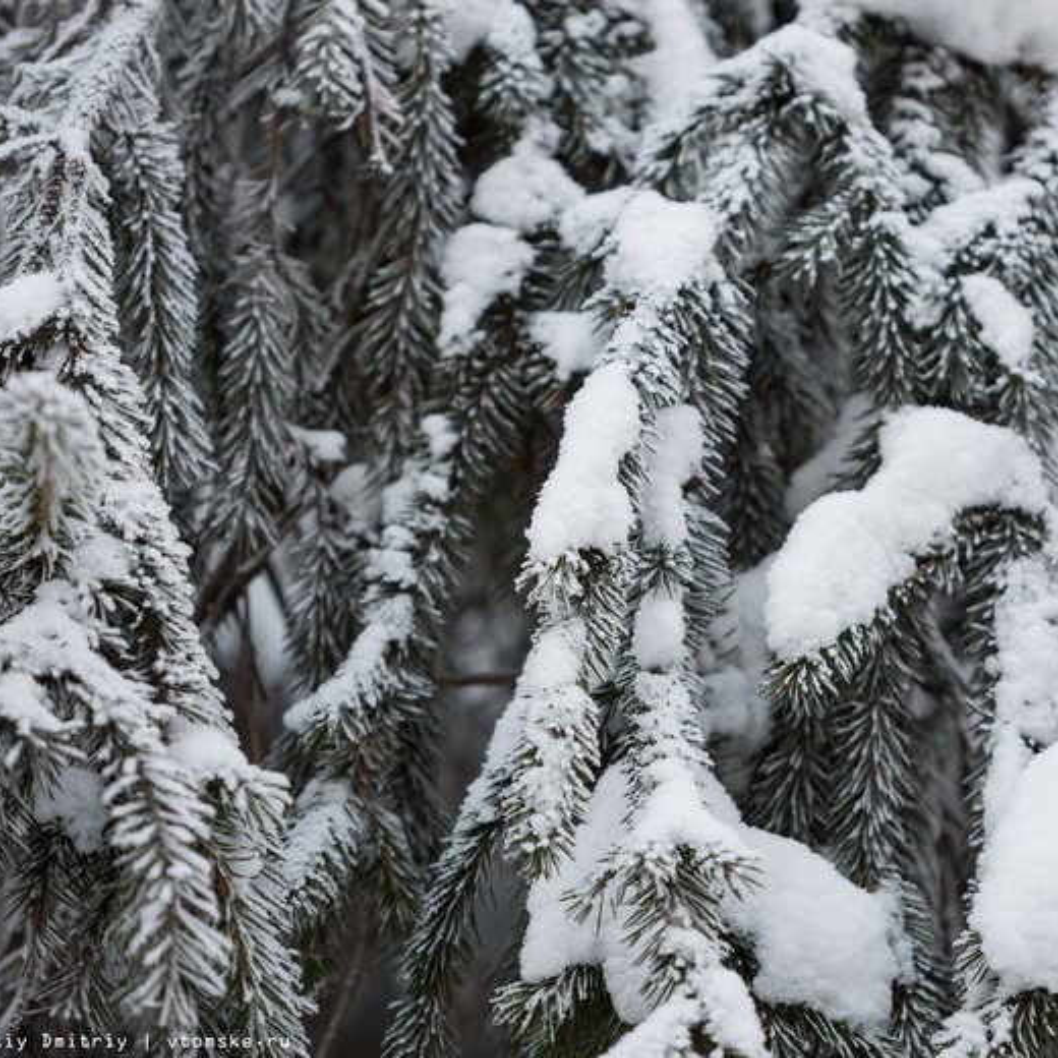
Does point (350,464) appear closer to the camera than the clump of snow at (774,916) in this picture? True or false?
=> false
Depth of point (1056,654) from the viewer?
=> approximately 53.9 cm
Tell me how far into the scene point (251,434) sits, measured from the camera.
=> approximately 61.1 cm
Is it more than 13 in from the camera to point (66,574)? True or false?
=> true
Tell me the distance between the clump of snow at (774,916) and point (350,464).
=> approximately 31.2 cm
